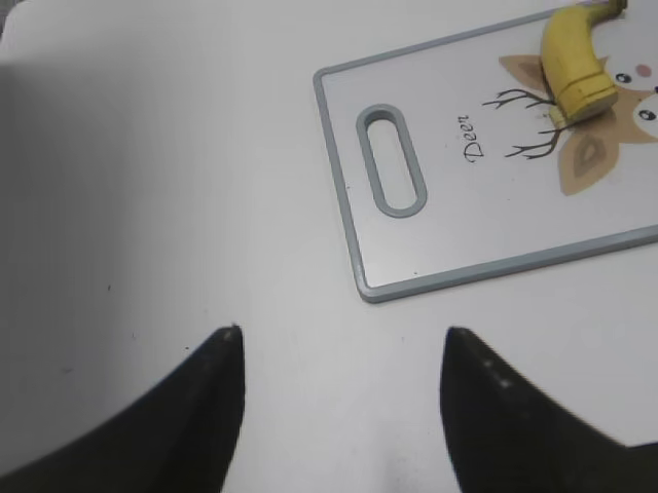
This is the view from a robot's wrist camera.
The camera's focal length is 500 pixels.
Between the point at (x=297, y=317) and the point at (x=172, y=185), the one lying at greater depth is the point at (x=172, y=185).
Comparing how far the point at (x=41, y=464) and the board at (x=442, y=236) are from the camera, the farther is the board at (x=442, y=236).
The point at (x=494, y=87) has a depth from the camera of 408 millimetres.
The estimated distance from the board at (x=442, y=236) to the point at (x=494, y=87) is 140 millimetres.
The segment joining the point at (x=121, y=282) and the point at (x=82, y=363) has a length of 61 millimetres.
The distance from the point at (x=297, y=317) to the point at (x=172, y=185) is 159 millimetres.
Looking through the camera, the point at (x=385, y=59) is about 437 millimetres away.
